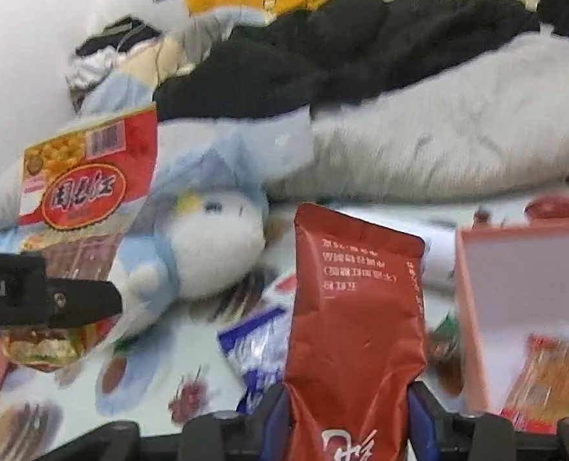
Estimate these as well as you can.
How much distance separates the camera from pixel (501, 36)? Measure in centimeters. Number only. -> 78.4
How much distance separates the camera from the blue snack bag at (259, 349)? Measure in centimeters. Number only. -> 42.6
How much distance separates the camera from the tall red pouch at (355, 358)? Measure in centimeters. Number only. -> 14.4
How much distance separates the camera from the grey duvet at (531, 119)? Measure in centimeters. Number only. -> 58.8
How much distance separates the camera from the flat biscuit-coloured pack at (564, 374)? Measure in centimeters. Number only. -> 33.1
